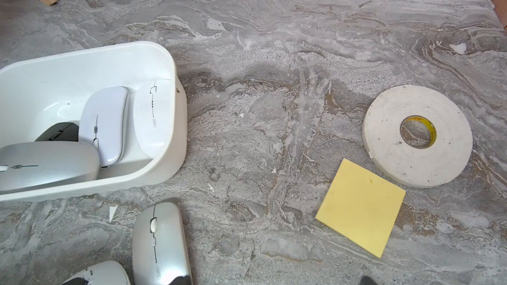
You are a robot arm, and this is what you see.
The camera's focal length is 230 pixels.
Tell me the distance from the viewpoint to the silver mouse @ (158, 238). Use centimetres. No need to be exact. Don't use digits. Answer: twenty-five centimetres
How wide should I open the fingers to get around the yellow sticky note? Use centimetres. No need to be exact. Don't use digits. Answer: eight centimetres
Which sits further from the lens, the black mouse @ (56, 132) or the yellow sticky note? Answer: the black mouse
